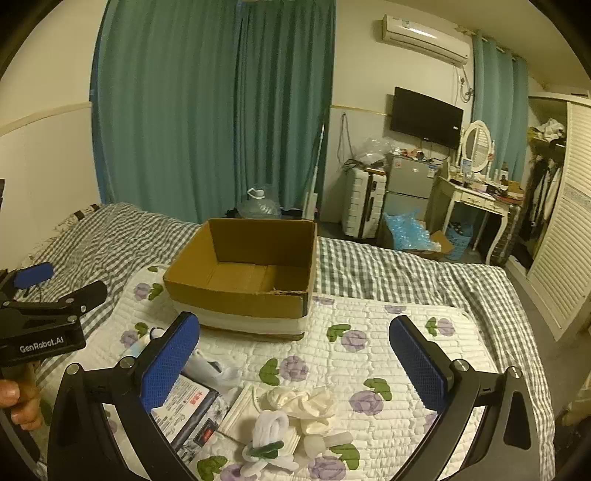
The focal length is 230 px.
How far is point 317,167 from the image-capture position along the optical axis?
2.052 m

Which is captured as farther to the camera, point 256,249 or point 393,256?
point 393,256

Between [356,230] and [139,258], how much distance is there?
65.70 inches

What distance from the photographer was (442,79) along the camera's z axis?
1.343 metres

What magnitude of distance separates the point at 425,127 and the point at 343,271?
1914 millimetres

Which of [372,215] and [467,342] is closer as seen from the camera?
[467,342]

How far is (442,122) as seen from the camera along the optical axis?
1521mm

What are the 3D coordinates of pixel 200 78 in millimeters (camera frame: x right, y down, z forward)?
(-696, -1249, 1230)

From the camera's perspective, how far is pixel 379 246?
5.908 ft

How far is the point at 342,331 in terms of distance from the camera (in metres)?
0.365

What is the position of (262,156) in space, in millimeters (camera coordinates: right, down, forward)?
(-326, -914, 2132)

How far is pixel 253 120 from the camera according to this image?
1.943 meters

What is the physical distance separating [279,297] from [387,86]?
84.28 inches

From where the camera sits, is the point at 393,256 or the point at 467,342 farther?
the point at 393,256

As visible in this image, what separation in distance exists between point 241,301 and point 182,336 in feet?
0.675

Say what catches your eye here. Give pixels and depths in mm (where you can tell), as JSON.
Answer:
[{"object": "flowered quilt", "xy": [388, 318]}, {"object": "cardboard box", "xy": [243, 273], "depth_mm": 464}, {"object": "green clip", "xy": [268, 451]}]

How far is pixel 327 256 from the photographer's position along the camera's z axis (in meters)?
0.516

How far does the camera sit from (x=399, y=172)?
157.8cm
